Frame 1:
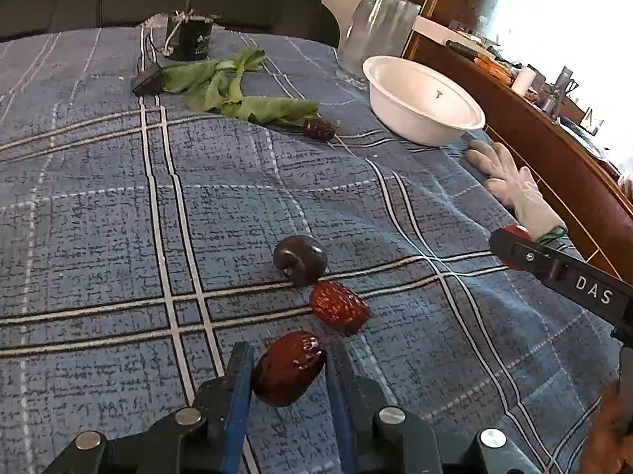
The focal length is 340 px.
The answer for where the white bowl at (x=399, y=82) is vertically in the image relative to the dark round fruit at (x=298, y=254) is up.
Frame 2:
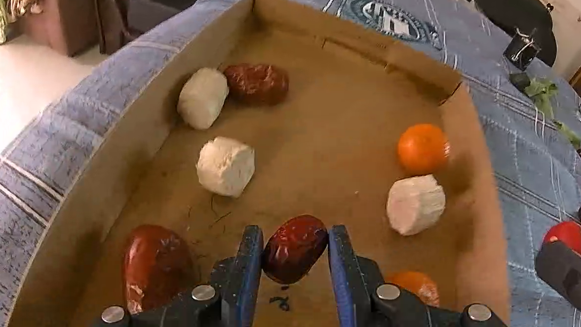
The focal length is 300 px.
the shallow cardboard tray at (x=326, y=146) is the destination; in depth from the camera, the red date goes farther
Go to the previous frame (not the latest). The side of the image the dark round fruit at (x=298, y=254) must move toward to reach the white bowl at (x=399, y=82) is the right.
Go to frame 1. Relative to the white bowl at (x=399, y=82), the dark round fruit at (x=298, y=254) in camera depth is closer.
